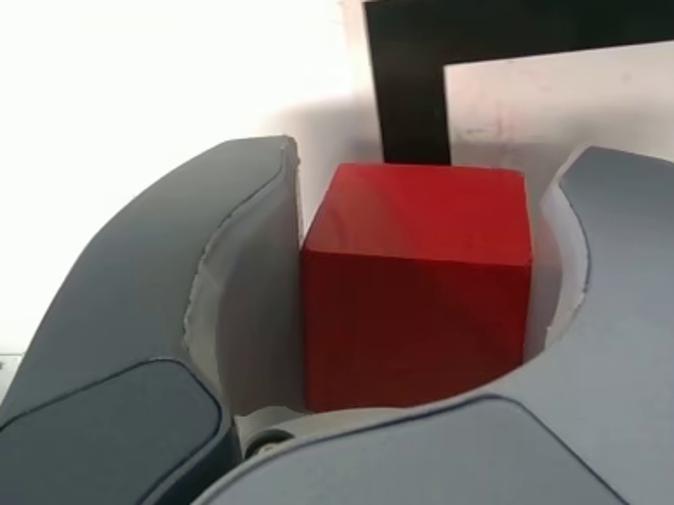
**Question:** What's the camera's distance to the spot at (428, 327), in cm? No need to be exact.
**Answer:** 12

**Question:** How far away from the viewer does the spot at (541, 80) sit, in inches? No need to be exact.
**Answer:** 7

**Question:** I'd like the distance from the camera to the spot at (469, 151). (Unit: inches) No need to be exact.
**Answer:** 7

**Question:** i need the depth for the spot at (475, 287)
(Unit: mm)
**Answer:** 119

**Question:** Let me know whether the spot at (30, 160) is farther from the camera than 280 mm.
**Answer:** no

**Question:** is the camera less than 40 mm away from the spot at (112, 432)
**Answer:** no

